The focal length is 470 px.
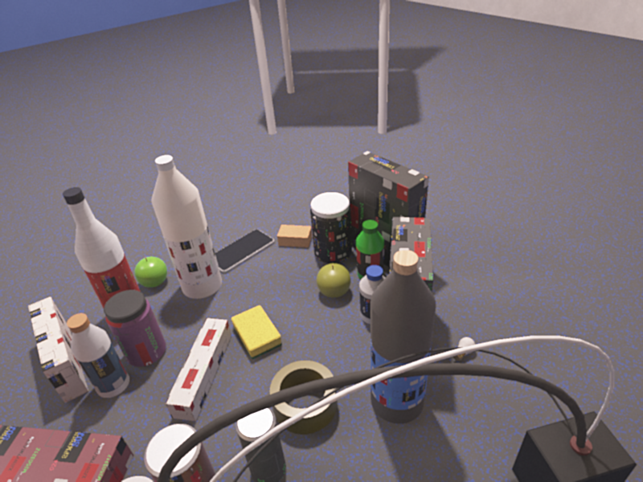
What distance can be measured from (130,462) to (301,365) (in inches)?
11.85

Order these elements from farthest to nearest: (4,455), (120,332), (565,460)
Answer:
(120,332), (4,455), (565,460)

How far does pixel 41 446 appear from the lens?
69.2 cm

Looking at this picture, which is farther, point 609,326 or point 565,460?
point 609,326

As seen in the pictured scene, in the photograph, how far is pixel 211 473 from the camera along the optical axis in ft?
2.198

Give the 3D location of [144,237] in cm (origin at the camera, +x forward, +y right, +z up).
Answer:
(119.0, -45.1, 0.9)

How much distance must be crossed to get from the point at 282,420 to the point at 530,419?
391 mm

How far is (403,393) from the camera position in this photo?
0.694 metres

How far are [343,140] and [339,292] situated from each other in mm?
747

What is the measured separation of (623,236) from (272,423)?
917 mm

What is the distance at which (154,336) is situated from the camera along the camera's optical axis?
33.38 inches

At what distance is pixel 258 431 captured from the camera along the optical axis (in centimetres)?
60.7

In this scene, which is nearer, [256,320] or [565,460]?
[565,460]

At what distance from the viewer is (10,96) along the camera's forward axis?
6.897ft

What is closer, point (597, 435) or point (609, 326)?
point (597, 435)

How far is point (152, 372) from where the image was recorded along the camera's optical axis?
2.811ft

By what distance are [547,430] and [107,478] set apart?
23.93 inches

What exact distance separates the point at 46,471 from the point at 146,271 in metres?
0.427

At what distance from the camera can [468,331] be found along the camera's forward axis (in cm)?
88.4

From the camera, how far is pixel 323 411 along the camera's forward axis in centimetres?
72.3

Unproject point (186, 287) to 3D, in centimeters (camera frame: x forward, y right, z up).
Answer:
(98.7, -28.5, -9.9)

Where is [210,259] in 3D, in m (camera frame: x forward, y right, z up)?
(0.969, -0.229, -0.038)

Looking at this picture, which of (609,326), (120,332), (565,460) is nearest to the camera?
(565,460)
